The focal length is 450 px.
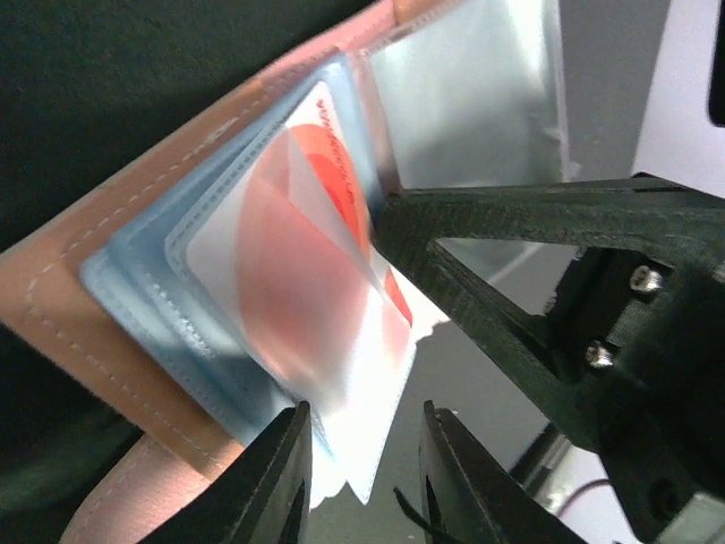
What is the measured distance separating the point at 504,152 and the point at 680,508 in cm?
10.8

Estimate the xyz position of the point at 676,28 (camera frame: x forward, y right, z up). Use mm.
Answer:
(533, 380, 299)

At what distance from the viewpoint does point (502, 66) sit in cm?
13.3

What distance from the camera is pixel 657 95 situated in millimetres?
549

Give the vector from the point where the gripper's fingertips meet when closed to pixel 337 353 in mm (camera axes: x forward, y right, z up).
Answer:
(14, -7, 14)

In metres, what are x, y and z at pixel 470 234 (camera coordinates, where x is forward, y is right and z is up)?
(0.109, 0.026, 0.010)

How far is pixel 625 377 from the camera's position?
101 mm

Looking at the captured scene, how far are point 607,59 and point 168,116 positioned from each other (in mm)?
338

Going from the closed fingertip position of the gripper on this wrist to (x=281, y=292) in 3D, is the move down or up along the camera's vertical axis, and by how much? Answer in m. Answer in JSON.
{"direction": "up", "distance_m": 0.030}

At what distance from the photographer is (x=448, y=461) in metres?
0.07

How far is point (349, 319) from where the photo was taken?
11.2cm

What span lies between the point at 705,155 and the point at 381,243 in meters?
0.59

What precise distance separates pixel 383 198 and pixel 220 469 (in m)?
0.08

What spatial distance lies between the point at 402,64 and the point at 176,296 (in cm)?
8.1

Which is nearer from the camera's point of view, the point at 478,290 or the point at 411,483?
the point at 478,290

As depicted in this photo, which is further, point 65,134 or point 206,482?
point 206,482

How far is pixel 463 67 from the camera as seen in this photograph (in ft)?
0.41

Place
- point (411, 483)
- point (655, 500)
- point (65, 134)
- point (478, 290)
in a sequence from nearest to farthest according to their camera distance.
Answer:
point (65, 134) → point (655, 500) → point (478, 290) → point (411, 483)

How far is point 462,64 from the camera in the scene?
0.13 m

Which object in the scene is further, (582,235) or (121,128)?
(582,235)

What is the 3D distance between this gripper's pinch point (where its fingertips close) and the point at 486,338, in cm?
4.0

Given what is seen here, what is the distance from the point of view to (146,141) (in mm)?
75

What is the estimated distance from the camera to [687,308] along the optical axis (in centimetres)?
9.2

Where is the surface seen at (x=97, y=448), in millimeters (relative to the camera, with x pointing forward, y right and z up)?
(80, -49, -32)

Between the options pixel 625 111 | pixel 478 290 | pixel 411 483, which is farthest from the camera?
pixel 625 111

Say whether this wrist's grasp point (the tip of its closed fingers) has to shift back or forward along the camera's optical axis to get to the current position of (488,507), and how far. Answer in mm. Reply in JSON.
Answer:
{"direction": "back", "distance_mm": 41}

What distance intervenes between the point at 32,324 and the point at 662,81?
2.245 ft
